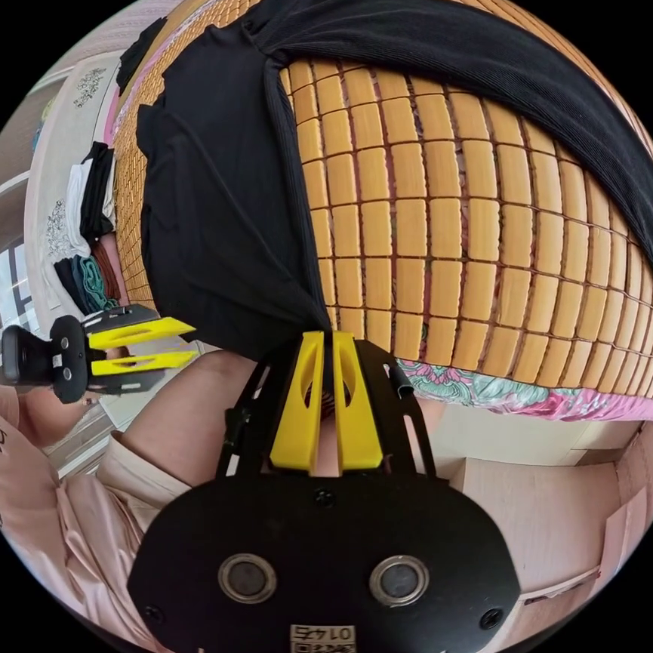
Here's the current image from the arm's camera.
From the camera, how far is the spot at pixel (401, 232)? 12.4 centimetres
